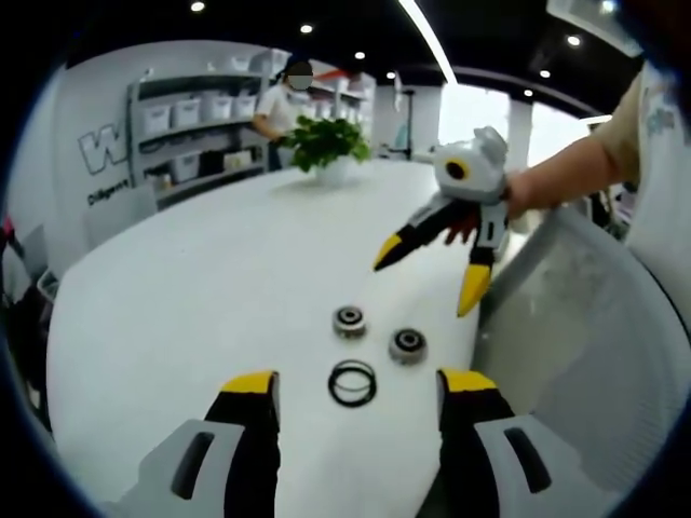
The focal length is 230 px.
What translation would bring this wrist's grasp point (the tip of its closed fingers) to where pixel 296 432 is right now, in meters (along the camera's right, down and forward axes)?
(-0.055, 0.092, 0.046)

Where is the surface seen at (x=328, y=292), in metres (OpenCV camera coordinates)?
(-0.036, 0.041, 0.332)

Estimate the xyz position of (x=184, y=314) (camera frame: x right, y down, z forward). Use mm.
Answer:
(-257, 75, 273)

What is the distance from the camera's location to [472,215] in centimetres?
25.4

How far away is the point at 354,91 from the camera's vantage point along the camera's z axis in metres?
3.407

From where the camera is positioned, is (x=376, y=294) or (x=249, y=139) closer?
(x=376, y=294)

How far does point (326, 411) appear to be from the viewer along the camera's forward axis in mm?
183

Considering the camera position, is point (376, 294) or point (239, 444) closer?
point (239, 444)

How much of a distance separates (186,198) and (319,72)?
119.44 inches

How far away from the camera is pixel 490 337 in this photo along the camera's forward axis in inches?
13.16

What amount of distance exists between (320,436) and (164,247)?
1.934ft

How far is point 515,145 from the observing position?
3739 millimetres

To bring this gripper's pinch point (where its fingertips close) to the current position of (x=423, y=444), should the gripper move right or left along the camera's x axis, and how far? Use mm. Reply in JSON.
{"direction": "right", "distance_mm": 59}

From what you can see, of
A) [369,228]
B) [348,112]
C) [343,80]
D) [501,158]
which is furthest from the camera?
[348,112]

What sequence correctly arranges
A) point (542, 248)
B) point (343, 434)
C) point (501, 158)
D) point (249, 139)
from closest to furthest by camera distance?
1. point (343, 434)
2. point (501, 158)
3. point (542, 248)
4. point (249, 139)

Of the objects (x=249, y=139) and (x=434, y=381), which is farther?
(x=249, y=139)

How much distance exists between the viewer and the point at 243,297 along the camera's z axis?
0.315 m

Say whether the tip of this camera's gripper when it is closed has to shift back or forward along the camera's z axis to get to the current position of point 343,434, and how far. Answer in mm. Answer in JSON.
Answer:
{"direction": "forward", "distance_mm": 47}

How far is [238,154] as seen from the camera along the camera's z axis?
7.025ft

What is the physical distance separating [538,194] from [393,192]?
618 millimetres

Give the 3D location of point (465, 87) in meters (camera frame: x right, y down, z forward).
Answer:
(2.621, -4.129, 3.666)

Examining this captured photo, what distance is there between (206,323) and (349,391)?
214mm

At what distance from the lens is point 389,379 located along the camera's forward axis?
0.701 ft

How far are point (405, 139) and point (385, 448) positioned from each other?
2294 millimetres

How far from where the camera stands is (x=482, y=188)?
0.200m

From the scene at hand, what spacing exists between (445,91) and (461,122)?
89.0cm

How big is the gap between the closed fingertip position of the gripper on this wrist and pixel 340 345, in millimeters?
141
